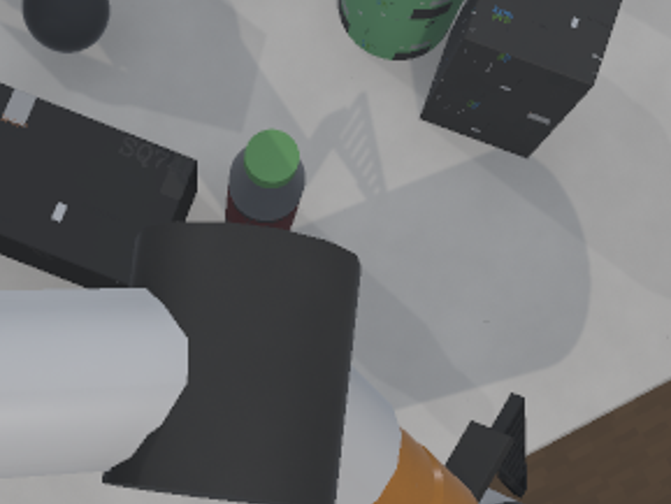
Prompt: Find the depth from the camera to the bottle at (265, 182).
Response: 676mm

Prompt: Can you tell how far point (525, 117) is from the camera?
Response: 780mm

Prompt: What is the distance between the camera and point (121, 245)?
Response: 723mm

